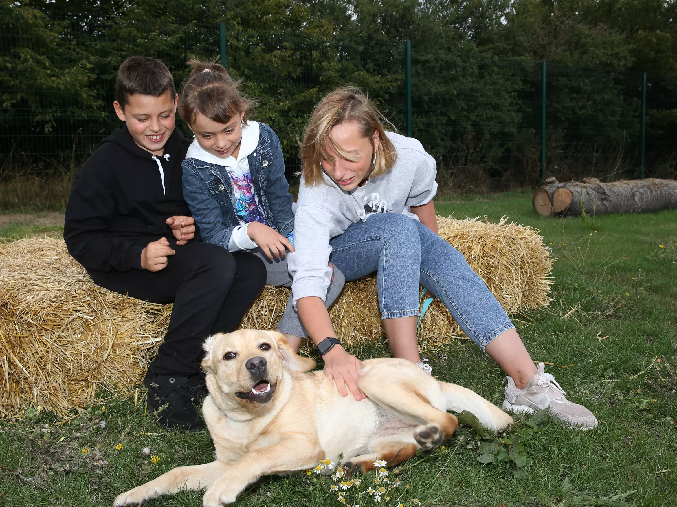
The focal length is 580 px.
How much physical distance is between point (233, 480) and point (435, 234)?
6.11 feet

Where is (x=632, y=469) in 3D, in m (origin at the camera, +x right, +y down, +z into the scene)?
(1.16, 0.86, 2.35)

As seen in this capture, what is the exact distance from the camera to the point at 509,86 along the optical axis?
13715 mm

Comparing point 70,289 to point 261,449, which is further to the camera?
point 70,289

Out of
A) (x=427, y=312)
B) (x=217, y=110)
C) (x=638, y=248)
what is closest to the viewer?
(x=217, y=110)

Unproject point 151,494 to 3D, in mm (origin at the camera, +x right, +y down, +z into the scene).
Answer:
(-718, 927, 2203)

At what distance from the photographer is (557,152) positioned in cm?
1485

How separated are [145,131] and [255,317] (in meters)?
1.30

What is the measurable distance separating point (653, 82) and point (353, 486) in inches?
704

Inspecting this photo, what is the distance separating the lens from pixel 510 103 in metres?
13.8

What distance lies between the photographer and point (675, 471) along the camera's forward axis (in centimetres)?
230

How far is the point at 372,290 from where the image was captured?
13.1ft

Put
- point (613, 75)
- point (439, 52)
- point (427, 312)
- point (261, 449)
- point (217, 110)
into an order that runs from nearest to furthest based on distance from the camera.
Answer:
1. point (261, 449)
2. point (217, 110)
3. point (427, 312)
4. point (439, 52)
5. point (613, 75)

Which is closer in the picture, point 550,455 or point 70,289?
point 550,455

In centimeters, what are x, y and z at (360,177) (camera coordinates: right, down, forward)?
(12, -39, 302)

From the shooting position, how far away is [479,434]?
251 centimetres

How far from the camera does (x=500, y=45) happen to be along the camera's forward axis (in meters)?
18.1

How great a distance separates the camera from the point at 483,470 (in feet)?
7.71

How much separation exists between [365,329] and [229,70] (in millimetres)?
7066

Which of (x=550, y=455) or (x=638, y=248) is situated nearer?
(x=550, y=455)

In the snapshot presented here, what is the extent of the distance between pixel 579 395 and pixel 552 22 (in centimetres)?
1951

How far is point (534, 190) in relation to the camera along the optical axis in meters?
13.6

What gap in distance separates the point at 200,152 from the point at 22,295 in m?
1.22
